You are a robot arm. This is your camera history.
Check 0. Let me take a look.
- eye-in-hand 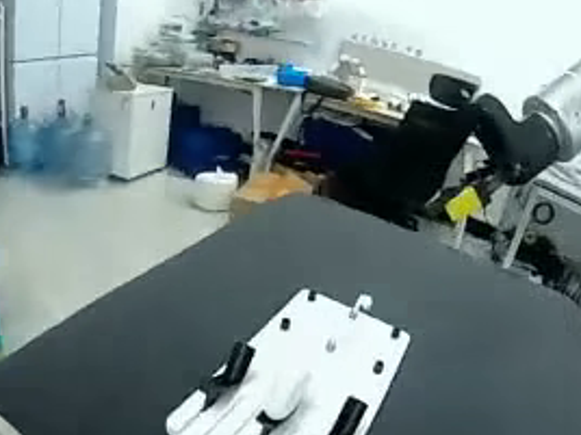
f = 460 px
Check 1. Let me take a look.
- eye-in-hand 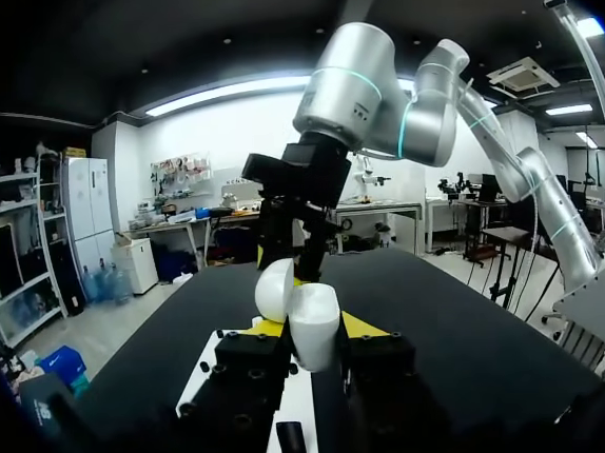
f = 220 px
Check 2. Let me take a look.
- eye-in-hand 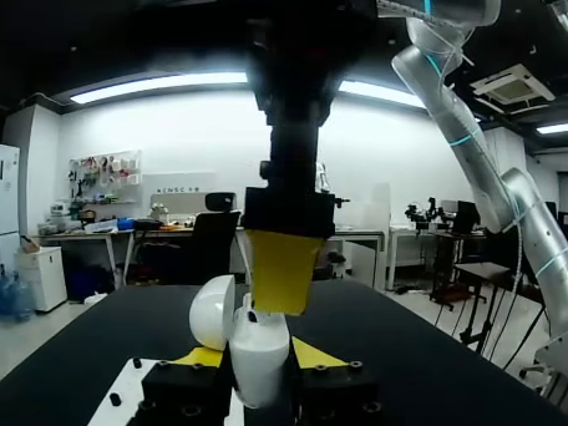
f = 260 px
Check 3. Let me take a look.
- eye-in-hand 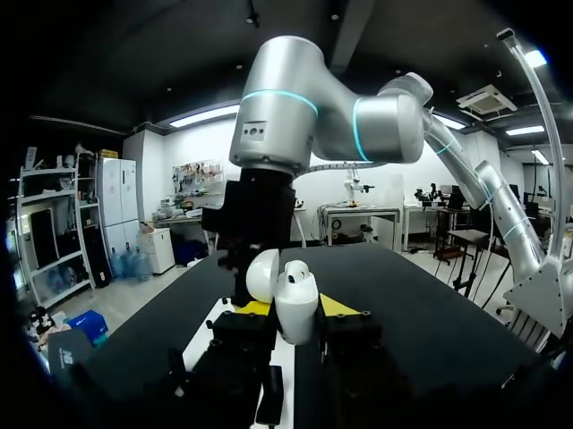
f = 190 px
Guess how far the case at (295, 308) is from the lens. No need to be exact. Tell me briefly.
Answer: Roughly 0.1m.
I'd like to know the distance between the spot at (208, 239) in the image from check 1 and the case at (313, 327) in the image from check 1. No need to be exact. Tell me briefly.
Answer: About 2.8m apart.
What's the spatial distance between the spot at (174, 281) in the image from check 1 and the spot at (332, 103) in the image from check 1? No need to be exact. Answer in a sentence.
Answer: The distance is about 2.5m.
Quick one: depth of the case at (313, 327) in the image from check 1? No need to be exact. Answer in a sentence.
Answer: The camera is 0.1m from the case at (313, 327) in the image from check 1.
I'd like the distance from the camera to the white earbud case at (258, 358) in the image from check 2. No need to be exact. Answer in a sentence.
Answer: The camera is 0.1m from the white earbud case at (258, 358) in the image from check 2.
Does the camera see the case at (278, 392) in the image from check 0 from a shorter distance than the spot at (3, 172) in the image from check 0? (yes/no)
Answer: Yes
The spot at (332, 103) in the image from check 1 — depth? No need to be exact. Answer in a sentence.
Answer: The depth is 0.2m.
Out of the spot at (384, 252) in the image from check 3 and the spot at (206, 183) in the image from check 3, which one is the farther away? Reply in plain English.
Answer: The spot at (206, 183) in the image from check 3, by depth.
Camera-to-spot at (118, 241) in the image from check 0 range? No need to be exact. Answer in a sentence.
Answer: The camera is 2.2m from the spot at (118, 241) in the image from check 0.
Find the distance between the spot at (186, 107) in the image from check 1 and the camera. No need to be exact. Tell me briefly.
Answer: Estimated at 2.9m.
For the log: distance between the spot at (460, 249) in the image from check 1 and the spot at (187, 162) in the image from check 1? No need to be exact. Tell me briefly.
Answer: Best guess: 4.3m.
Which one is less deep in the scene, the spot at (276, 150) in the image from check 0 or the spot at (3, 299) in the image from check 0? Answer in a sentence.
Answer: The spot at (3, 299) in the image from check 0 is closest.
